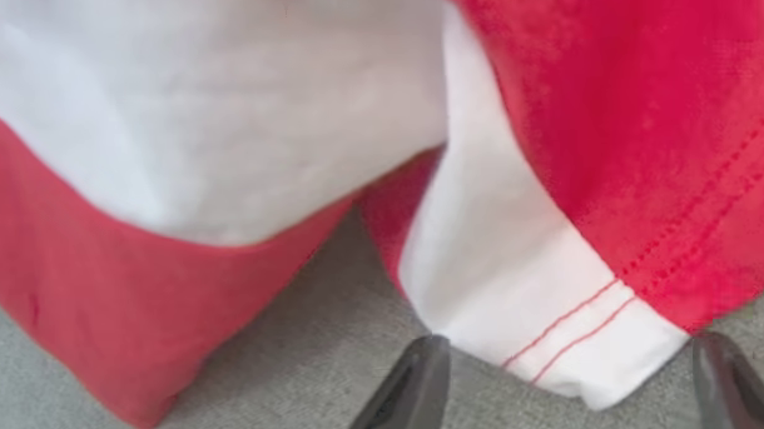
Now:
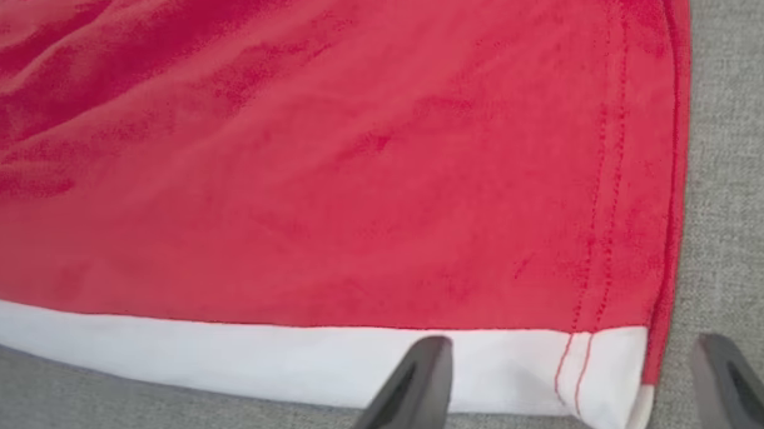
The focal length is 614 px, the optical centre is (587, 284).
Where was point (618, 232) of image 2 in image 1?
moved
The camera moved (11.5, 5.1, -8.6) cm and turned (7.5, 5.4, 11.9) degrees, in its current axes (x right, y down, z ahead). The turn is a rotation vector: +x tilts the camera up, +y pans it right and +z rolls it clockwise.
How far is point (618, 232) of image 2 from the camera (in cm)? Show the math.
Match in image 1: it moved, so can't triangulate
Depth by eye ≈ 13.7 cm
